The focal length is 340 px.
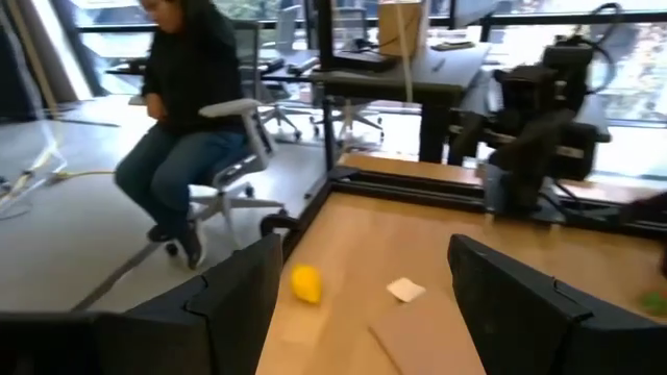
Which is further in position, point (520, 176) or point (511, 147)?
point (520, 176)

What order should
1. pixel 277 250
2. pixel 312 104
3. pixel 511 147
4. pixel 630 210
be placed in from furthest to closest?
1. pixel 312 104
2. pixel 630 210
3. pixel 511 147
4. pixel 277 250

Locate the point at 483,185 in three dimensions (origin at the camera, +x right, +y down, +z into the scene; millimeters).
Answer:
(294, -10, 673)

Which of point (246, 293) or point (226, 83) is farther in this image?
point (226, 83)

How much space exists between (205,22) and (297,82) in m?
0.649

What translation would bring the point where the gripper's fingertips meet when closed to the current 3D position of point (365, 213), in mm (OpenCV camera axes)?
(45, 23, 535)

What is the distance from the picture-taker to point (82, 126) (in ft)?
11.706

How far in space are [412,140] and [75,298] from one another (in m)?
2.421

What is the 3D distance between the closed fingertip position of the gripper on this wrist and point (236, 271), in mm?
46

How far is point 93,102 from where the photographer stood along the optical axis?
425.9 cm

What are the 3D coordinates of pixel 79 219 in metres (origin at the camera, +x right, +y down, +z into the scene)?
(-1.657, 0.183, 2.153)

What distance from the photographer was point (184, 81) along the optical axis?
51.99 inches

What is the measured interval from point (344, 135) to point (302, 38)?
0.984 metres

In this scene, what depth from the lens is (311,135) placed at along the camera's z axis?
9.984ft

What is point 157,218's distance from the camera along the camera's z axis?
151.5 centimetres

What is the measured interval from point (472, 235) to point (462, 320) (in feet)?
0.610

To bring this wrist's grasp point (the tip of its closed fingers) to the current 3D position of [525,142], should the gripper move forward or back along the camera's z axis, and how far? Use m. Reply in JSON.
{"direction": "forward", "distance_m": 0.282}

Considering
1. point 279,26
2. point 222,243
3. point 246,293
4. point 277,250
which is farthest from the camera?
point 279,26

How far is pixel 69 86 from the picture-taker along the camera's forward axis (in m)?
3.914

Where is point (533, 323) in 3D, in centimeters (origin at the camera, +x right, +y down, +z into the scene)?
(3.9, 2.6, 6.6)

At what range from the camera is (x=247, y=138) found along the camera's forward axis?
149.9 cm

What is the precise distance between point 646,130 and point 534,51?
1.131 metres

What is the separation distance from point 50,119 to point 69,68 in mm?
668

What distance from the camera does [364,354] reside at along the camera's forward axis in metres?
0.405

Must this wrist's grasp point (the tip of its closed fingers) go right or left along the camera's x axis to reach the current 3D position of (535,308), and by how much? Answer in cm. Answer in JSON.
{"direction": "right", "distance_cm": 2.9}

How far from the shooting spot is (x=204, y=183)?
1.468m

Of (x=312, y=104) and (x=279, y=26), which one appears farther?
(x=312, y=104)
